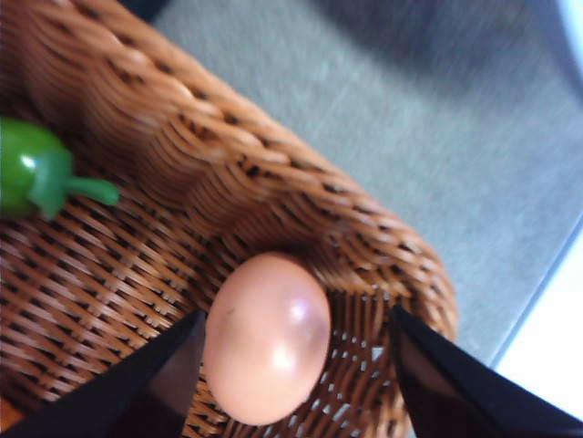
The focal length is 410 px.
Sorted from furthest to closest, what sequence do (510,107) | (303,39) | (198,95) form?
(510,107), (303,39), (198,95)

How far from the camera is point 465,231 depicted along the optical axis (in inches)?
8.19

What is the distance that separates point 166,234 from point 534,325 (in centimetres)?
19.4

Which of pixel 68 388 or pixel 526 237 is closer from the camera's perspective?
pixel 68 388

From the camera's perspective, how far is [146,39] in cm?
10.8

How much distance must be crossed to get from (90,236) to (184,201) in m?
0.037

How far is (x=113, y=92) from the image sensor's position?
0.118m

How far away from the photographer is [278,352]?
13.7 cm

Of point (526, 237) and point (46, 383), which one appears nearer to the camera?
point (46, 383)

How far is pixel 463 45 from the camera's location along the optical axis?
0.199m

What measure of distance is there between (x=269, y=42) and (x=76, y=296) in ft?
0.420

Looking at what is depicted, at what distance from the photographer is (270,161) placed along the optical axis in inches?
4.59

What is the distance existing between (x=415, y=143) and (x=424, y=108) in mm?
17

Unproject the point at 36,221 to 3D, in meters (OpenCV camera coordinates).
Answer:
(-0.096, 0.001, 0.150)

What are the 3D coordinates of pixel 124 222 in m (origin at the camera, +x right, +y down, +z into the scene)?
(-0.068, 0.001, 0.159)

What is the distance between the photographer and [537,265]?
22.0cm

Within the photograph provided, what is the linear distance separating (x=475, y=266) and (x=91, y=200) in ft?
0.585

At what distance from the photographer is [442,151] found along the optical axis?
0.660 feet

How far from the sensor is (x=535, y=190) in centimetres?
21.5

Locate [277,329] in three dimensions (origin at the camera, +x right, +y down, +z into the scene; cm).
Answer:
(-0.9, 3.7, 13.7)

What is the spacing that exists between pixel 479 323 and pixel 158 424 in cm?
17.4

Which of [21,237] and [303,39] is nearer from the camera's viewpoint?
[21,237]

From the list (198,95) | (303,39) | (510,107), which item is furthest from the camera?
(510,107)
